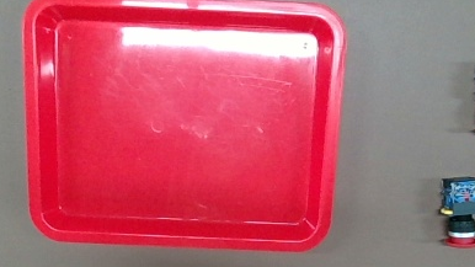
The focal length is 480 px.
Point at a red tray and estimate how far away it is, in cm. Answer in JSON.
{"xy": [183, 115], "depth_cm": 52.6}
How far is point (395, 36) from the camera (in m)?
0.515
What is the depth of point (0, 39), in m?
0.509
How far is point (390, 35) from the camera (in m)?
0.514
